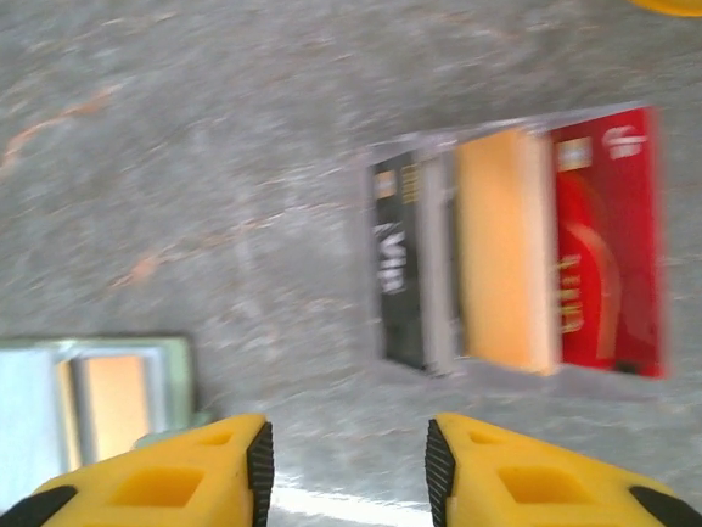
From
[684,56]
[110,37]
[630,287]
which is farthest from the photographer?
[110,37]

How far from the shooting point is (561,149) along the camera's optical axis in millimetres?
176

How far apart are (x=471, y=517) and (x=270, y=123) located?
8.76 inches

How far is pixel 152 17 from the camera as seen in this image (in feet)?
0.857

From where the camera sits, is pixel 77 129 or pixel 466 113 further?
pixel 77 129

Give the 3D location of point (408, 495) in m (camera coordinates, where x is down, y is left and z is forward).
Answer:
(0.119, -0.029, 0.244)

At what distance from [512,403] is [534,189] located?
11.5 cm

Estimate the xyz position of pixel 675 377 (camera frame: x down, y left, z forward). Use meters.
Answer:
(0.052, -0.149, 0.217)

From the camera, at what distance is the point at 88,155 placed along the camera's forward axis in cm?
27.3

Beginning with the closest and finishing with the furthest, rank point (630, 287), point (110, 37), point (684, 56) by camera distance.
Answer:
1. point (630, 287)
2. point (684, 56)
3. point (110, 37)

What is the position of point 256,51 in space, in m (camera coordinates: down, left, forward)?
(-0.113, 0.051, 0.250)

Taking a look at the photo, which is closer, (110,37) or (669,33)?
(669,33)

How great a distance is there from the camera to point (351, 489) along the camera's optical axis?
0.250 m

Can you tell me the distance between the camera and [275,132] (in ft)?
0.820

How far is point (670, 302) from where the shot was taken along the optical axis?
0.216 m

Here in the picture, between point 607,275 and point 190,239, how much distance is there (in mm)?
204

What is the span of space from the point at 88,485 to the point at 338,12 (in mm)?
239

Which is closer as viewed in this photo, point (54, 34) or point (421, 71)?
point (421, 71)

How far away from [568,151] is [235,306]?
17.8cm

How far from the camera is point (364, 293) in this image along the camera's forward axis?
244mm

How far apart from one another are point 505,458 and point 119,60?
0.288 m

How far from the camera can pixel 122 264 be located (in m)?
0.271

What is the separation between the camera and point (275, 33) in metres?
0.248
